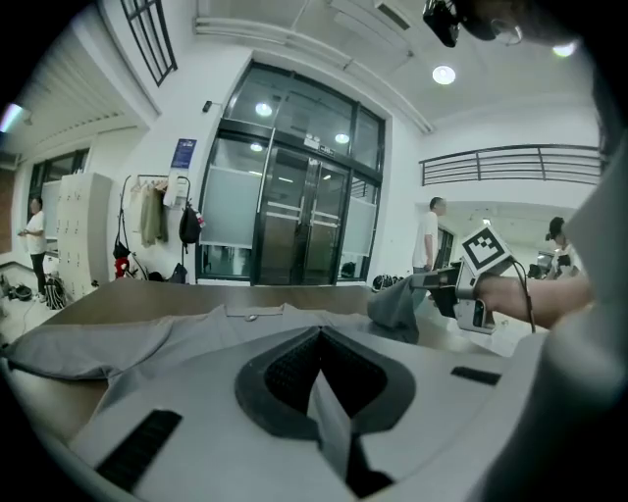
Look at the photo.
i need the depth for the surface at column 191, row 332 Approximately 249 millimeters.
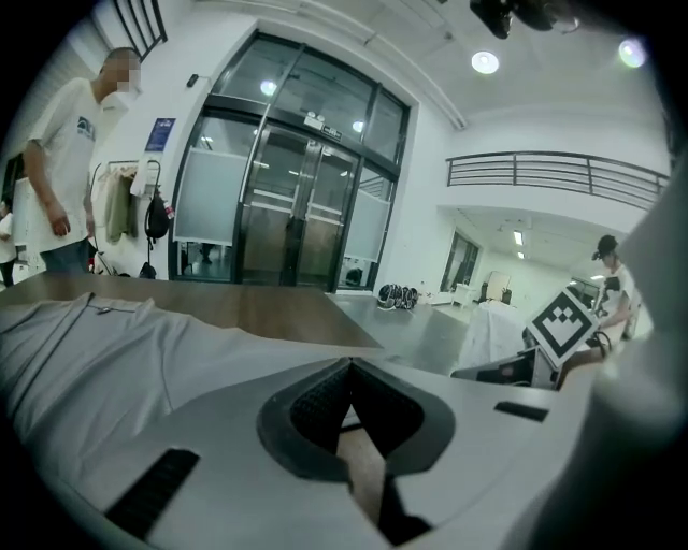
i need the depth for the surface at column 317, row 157 Approximately 2109 millimeters.
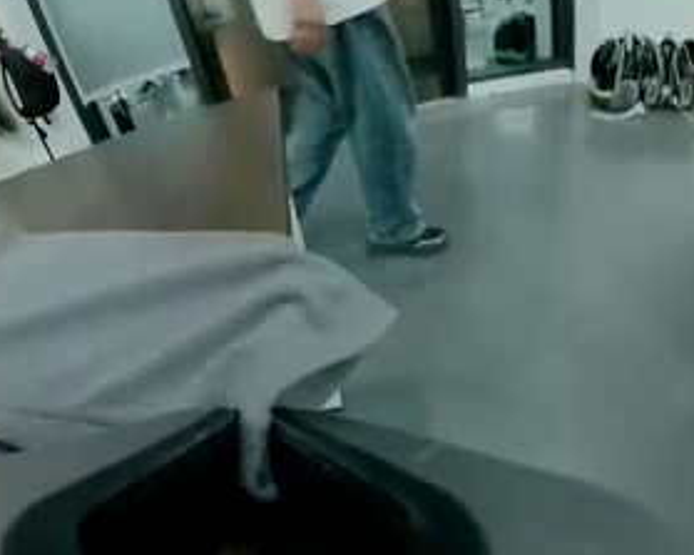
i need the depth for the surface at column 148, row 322 Approximately 169 millimeters.
